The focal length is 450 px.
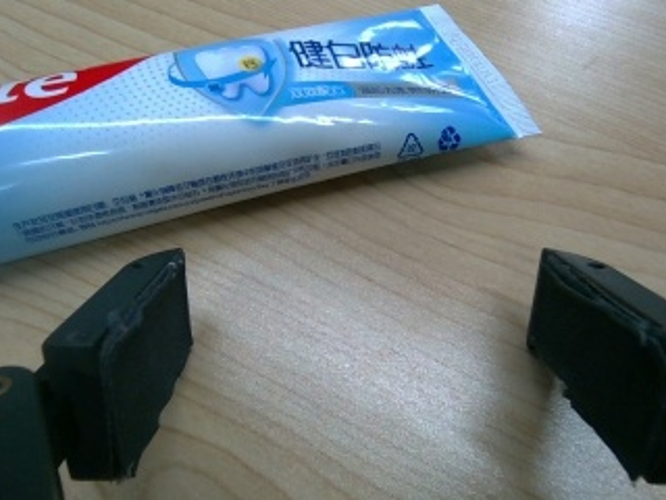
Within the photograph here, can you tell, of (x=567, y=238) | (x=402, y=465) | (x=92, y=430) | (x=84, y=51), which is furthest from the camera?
(x=84, y=51)

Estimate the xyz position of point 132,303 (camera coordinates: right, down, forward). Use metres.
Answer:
(-0.030, 0.008, 0.067)

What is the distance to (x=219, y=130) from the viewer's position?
0.100m

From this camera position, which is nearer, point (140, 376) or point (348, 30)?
point (140, 376)

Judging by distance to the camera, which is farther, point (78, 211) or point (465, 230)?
point (465, 230)

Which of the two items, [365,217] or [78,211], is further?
[365,217]

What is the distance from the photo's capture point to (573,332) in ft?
0.253

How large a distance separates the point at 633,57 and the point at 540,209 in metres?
0.076

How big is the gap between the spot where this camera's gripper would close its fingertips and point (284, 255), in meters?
0.019

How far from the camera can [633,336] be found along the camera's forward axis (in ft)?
0.214

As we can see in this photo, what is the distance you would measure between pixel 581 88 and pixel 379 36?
68 mm

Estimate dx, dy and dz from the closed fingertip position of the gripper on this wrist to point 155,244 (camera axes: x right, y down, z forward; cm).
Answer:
(-5.2, -0.8, 0.3)

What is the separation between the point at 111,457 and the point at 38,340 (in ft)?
0.190

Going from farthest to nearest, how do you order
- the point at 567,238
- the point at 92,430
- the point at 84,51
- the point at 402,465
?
1. the point at 84,51
2. the point at 567,238
3. the point at 402,465
4. the point at 92,430

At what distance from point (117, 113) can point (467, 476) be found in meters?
0.105

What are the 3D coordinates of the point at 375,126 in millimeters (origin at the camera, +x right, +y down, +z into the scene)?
(10, -30, 111)

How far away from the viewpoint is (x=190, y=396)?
9.8 cm

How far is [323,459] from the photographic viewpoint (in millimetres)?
93

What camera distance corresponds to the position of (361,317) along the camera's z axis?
0.107m

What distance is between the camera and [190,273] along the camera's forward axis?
112 millimetres

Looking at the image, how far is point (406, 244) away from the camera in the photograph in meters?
0.117

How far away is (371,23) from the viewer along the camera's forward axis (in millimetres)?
132

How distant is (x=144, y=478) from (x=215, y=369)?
0.025m

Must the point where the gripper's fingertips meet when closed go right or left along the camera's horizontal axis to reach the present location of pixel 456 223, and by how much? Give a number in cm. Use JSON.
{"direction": "right", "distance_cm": 2.7}

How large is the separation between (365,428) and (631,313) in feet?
0.179

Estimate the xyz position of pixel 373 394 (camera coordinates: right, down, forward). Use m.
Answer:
(0.009, 0.032, 0.099)

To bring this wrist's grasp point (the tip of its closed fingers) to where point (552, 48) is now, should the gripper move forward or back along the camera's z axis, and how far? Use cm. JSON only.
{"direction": "forward", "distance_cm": 4.1}
